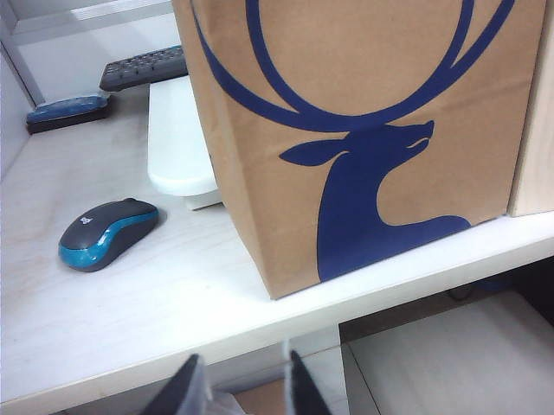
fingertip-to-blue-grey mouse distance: 29 cm.
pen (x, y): Not visible.
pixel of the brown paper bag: x=363, y=129
